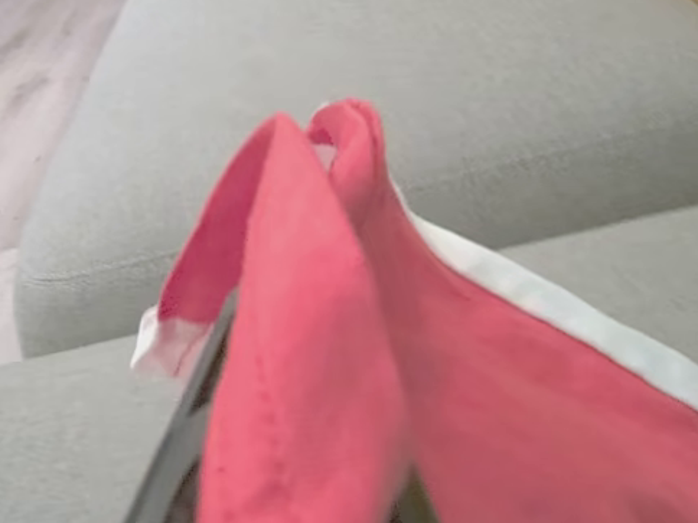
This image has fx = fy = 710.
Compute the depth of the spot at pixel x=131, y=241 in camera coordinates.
around 19 in

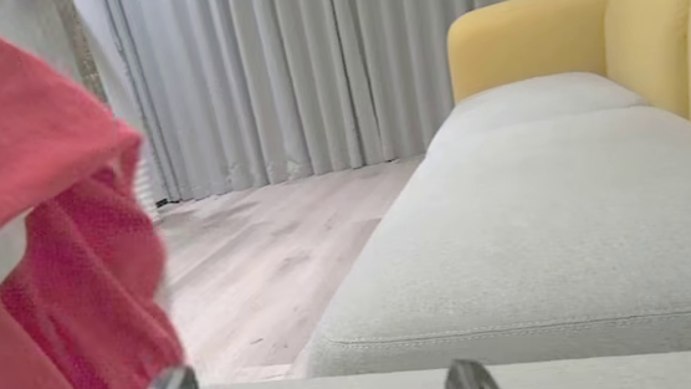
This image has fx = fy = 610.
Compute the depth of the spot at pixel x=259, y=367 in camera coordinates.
around 53 in

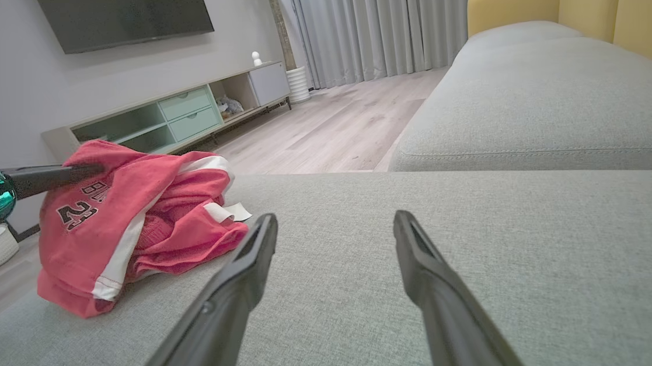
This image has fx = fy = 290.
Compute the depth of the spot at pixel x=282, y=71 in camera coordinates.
around 117 in

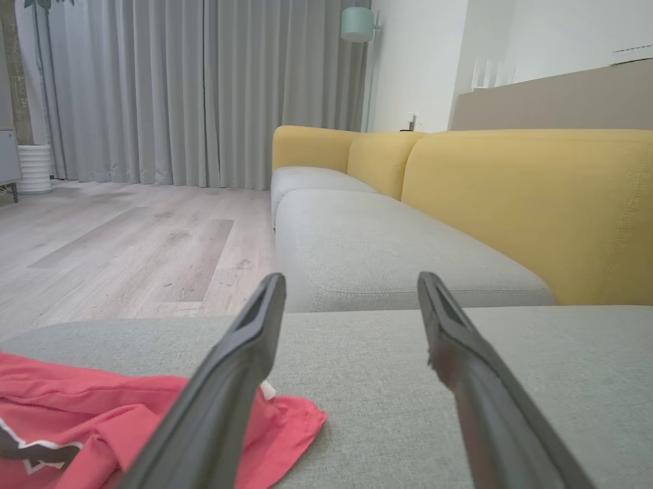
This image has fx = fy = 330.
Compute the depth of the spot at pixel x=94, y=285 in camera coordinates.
around 50 in

